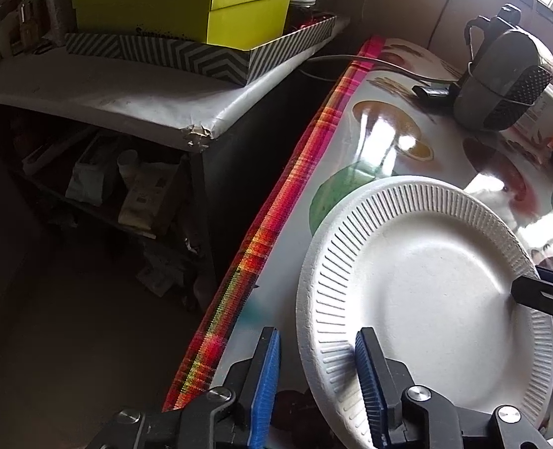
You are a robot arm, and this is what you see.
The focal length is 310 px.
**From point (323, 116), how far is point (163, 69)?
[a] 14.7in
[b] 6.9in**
[b] 6.9in

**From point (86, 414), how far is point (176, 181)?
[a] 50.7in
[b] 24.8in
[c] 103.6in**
[b] 24.8in

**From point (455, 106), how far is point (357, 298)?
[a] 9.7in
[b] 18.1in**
[a] 9.7in

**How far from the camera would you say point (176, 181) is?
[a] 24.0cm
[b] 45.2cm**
[b] 45.2cm

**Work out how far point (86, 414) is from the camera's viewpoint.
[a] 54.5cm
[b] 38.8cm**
[a] 54.5cm

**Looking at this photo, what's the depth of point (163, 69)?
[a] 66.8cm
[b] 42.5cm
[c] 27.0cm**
[c] 27.0cm

